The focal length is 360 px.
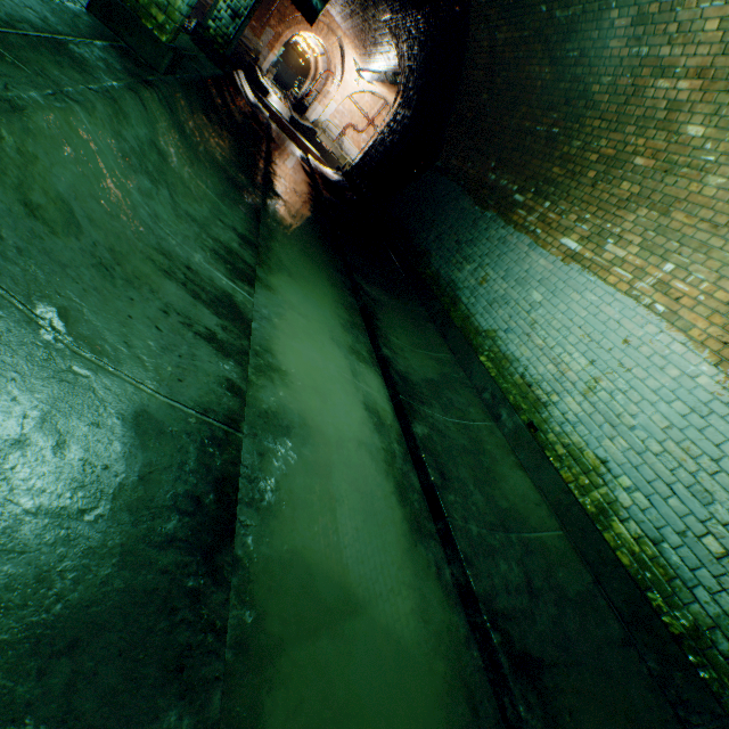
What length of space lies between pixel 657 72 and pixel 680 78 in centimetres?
33

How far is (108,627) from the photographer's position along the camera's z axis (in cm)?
89

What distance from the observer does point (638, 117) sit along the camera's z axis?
14.4 ft

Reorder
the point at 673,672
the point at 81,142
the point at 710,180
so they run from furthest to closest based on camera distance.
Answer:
the point at 710,180 > the point at 673,672 > the point at 81,142

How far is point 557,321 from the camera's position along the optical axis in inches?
173

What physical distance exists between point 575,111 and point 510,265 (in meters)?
2.42

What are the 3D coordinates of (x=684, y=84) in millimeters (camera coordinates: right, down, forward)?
(3414, -2988, 3895)

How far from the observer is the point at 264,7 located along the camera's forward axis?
68.2 ft

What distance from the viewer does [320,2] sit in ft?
21.5

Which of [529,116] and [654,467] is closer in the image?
[654,467]

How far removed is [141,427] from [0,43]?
193cm

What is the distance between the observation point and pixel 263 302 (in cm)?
300

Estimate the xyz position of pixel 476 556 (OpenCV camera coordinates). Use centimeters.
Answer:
(77, 132, 250)

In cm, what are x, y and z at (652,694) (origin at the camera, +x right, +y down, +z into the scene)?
(184, 211, 233)

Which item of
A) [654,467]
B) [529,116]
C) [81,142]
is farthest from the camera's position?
[529,116]

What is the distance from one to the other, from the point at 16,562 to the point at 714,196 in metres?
5.46

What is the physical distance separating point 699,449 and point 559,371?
54.8 inches

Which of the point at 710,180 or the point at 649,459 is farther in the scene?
the point at 710,180

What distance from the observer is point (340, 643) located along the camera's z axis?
148 centimetres

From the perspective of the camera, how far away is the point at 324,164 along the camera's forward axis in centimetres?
2436

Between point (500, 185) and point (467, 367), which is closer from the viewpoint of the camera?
point (467, 367)

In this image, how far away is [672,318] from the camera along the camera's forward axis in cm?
350

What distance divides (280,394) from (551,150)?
5.93 metres
